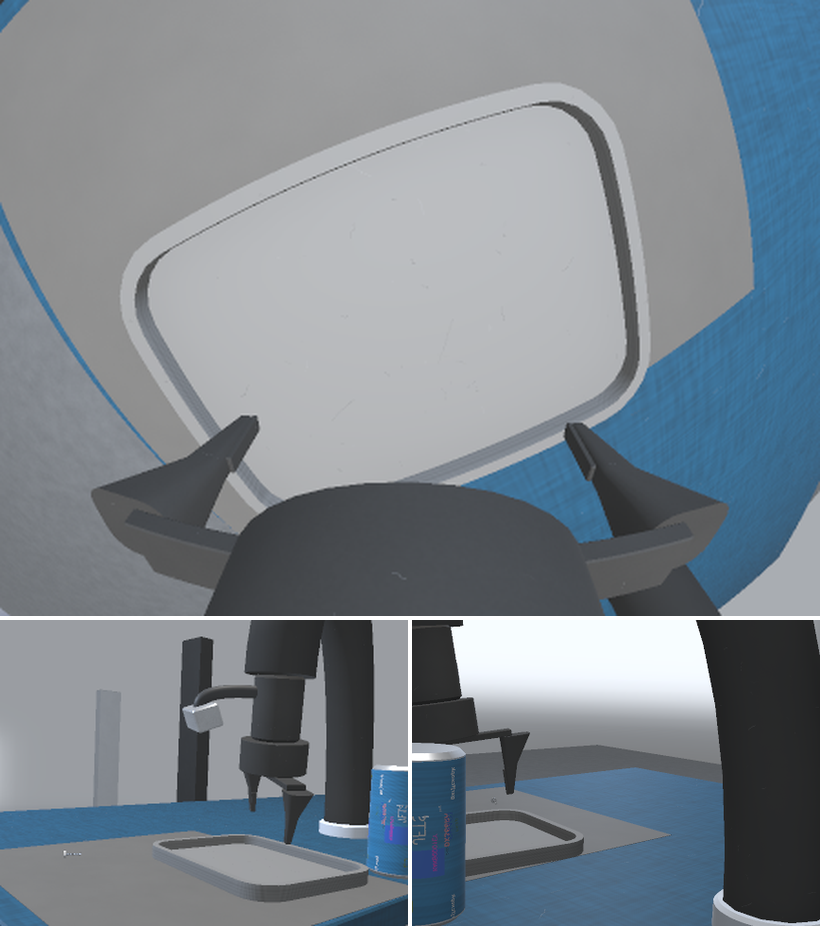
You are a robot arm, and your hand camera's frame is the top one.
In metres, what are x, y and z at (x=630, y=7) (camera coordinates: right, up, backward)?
(0.108, 0.147, -0.128)

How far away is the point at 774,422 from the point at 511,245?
367 mm

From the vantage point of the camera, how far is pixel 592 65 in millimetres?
137

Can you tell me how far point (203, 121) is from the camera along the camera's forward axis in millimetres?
125

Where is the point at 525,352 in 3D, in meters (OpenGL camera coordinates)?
(0.054, -0.021, -0.175)

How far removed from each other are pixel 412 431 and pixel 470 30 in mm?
181

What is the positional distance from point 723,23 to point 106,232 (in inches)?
13.69

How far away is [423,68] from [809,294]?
362mm

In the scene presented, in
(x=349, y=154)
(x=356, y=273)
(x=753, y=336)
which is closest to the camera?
(x=349, y=154)

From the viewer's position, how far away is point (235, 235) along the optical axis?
0.458 ft

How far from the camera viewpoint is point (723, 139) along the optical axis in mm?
156

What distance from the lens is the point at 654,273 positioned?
17.6 centimetres

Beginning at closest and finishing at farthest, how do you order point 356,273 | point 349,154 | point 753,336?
1. point 349,154
2. point 356,273
3. point 753,336

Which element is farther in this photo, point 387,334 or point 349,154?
point 387,334

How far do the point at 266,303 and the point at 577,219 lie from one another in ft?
0.447

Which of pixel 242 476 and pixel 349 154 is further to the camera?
pixel 242 476

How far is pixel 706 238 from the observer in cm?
17.4

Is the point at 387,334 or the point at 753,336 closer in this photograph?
the point at 387,334

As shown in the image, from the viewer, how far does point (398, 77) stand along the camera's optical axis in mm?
131

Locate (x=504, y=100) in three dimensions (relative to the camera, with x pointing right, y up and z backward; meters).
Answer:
(0.034, 0.076, -0.125)

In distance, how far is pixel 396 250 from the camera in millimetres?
151

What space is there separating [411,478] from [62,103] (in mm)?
253

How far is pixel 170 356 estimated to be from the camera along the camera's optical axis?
0.488ft
